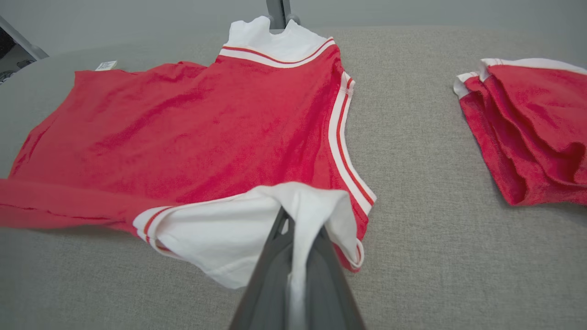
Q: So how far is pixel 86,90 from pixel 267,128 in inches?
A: 11.7 inches
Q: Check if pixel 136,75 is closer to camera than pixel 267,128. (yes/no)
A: no
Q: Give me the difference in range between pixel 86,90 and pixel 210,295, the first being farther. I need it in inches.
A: 5.6 inches
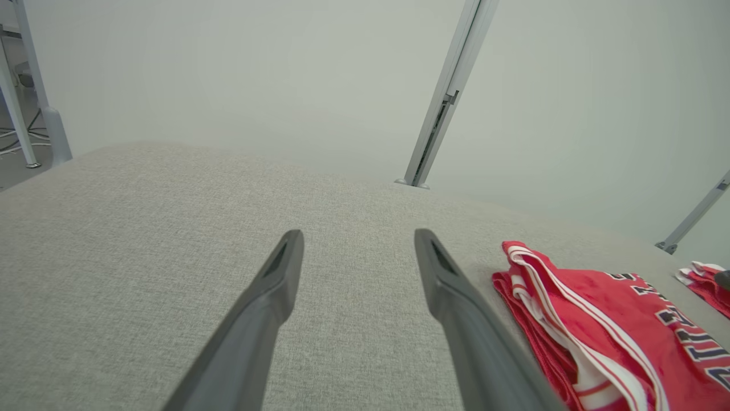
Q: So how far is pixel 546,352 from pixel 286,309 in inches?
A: 9.1 inches
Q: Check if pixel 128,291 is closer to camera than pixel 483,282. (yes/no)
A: yes
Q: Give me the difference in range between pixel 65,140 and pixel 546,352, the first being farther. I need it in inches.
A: 20.5 inches
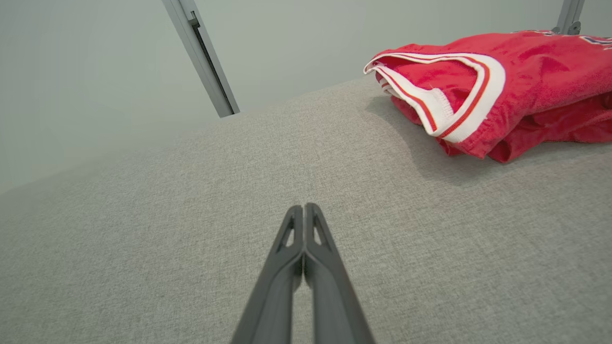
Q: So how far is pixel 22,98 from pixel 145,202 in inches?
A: 28.5 inches
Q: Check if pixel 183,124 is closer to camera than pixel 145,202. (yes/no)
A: no
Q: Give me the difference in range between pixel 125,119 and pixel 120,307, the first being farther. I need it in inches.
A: 21.0 inches
